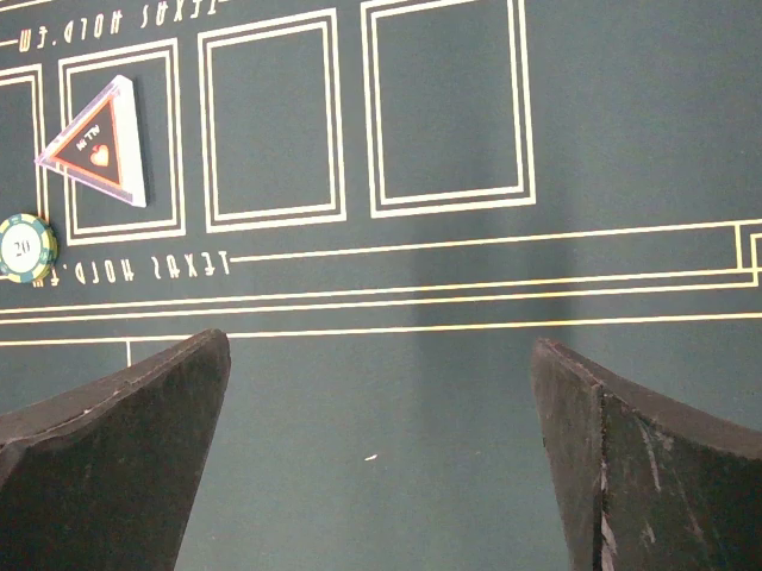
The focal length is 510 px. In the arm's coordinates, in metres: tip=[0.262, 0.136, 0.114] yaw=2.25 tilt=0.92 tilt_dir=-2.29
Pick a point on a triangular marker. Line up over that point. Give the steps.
Triangular marker: pixel (92, 154)
Where the gripper would land: (432, 324)
Error right in the picture: about -0.185 m
Error up in the picture: about 0.093 m
Picture right, in the arm's axes = (cos(yaw), sin(yaw)) = (cos(2.25), sin(2.25)) = (-0.628, 0.778)
Picture up, in the arm's axes = (-sin(yaw), cos(yaw)) = (-0.778, -0.628)
Move = error right * picture right + error up * picture up = -0.185 * (-0.628, 0.778) + 0.093 * (-0.778, -0.628) = (0.044, -0.202) m
Target = tip + move = (0.262, 0.136) + (0.044, -0.202) = (0.306, -0.066) m
Distance to move = sqrt(0.044^2 + (-0.202)^2) = 0.207 m
Lined up to begin with (within 0.02 m)? 0.207 >= 0.02, so no
